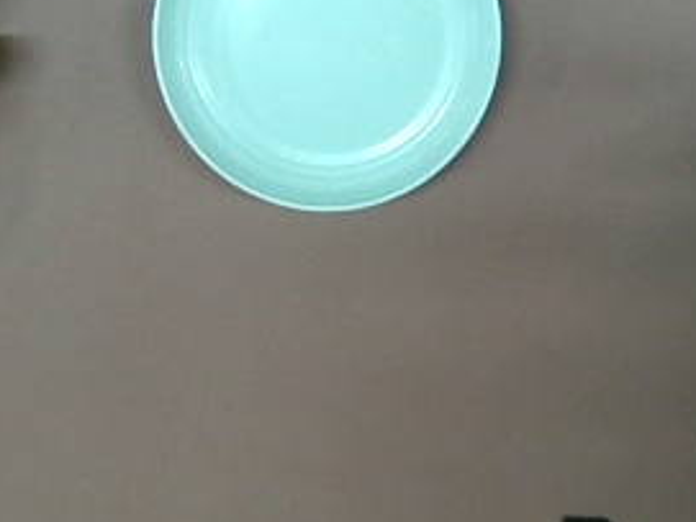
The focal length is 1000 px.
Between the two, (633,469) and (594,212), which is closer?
(594,212)

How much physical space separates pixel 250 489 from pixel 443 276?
0.20 meters

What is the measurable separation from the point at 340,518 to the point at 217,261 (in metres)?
0.20

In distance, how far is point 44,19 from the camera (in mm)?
583

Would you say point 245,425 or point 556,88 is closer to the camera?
point 556,88

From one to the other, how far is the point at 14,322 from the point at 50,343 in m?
0.03

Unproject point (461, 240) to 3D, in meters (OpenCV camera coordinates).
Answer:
(0.070, -0.013, 0.621)

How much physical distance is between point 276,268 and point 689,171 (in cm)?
26.1

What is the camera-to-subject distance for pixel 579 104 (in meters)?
0.59

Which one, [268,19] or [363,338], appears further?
[363,338]

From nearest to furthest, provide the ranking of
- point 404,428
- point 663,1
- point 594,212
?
point 663,1
point 594,212
point 404,428

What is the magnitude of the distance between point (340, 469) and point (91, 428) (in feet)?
0.55

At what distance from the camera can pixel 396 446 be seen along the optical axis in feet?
2.19

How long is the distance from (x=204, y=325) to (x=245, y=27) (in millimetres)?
192

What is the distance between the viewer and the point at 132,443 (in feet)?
2.20

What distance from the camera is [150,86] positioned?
59.5cm

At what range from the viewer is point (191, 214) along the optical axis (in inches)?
24.39

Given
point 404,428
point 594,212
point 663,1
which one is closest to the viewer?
point 663,1

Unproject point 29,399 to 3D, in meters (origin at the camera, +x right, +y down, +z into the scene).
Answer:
(-0.211, 0.091, 0.663)

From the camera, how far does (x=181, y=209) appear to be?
618 mm

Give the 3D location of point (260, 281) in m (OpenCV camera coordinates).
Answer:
(-0.055, 0.012, 0.632)

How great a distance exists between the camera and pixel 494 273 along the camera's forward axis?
62.7 centimetres

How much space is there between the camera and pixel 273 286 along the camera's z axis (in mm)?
633
